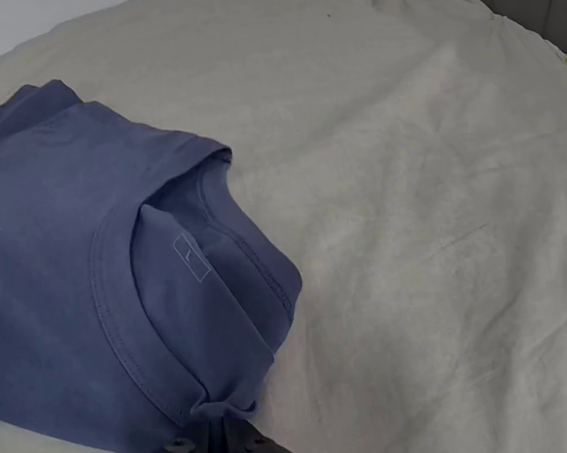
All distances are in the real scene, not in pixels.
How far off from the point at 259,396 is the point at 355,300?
5.8 cm

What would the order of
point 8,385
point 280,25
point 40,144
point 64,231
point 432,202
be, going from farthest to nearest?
point 280,25, point 40,144, point 432,202, point 64,231, point 8,385

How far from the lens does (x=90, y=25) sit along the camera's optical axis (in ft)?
1.800

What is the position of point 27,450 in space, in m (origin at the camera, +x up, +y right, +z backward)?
(-0.094, -0.107, -0.086)

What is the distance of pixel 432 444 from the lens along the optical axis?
0.327 feet

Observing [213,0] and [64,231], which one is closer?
[64,231]

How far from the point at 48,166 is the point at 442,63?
383 mm

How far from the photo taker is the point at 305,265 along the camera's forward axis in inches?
5.91

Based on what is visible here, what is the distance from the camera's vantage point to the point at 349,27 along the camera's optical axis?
1.250ft

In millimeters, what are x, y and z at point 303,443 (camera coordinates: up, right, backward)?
(-77, 10, -100)

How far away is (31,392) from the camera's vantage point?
10.1 cm

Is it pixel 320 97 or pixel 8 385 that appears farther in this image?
pixel 320 97

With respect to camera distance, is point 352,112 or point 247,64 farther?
point 247,64

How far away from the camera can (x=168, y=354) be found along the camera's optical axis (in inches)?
4.56

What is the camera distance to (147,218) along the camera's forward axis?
0.495 ft

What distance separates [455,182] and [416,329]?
0.353ft

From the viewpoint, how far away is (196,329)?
0.121 m

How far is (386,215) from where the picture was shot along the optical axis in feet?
0.564

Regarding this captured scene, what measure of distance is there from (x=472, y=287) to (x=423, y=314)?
1.32 inches

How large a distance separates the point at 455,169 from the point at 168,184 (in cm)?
17.9

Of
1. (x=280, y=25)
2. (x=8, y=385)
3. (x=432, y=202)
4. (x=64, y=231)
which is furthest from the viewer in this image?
(x=280, y=25)

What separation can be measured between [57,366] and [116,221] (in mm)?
77

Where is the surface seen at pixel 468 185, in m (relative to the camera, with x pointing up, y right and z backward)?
(0.029, 0.118, -0.191)
